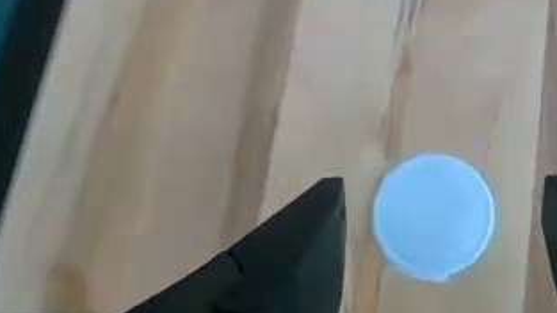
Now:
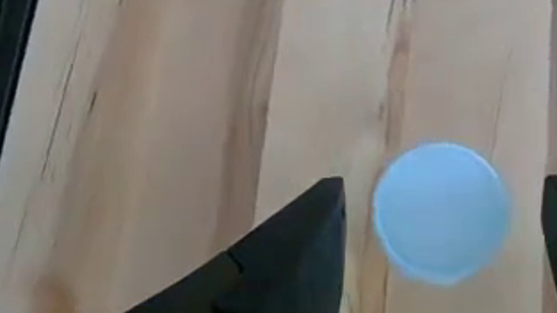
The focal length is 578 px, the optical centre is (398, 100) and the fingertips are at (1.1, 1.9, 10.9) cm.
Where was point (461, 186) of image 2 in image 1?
[454, 195]
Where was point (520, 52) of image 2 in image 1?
[515, 76]
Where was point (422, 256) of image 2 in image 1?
[416, 258]
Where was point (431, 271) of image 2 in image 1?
[424, 271]
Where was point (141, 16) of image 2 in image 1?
[162, 26]
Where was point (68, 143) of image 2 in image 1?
[87, 137]
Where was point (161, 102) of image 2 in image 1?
[176, 107]
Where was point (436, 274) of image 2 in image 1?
[428, 274]
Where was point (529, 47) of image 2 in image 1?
[523, 71]
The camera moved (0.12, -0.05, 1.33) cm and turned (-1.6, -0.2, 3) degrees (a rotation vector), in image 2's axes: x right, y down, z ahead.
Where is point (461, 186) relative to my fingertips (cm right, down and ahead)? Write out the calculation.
Match in image 1: (454, 195)
Lens distortion: small
With the camera's turn undone = (454, 195) rotated by (1.6, 0.2, -3) degrees = (460, 175)
Shift in y = 175 - 186 = -11 px
Pixels from centre = 175 - 100 = 75 px
Depth = (focal length * move down - pixels from centre * move ahead) / shift = (578 * (-0.05) - 75 * 1.33) / (-11) = (-28.9 - 99.75) / (-11) = -128.65 / (-11) = 11.7 cm
Right of the camera = (x - centre x) * depth / focal length = (461 - 398) * 11.7 / 578 = 1.3 cm
Down from the camera = (y - centre y) * depth / focal length = (186 - 100) * 11.7 / 578 = 1.7 cm
Offset = (right, down, depth) - fingertips = (1.3, 1.7, 11.7) - (1.1, 1.9, 10.9) = (0.2, -0.2, 0.8) cm
Is that point where the fingertips would close? maybe
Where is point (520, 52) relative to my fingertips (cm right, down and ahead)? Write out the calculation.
Match in image 1: (515, 76)
Lens distortion: small
With the camera's turn undone = (515, 76) rotated by (1.6, 0.2, -3) degrees = (515, 54)
Shift in x = 515 - 520 = -5 px, too small to triangulate
Depth by eye: about 17.8 cm
Right of the camera = (x - centre x) * depth / focal length = (520 - 398) * 17.8 / 578 = 3.8 cm
Down from the camera = (y - centre y) * depth / focal length = (52 - 100) * 17.8 / 578 = -1.5 cm
Offset = (right, down, depth) - fingertips = (3.8, -1.5, 17.8) - (1.1, 1.9, 10.9) = (2.7, -3.4, 6.9) cm
Is that point where the fingertips would close? no
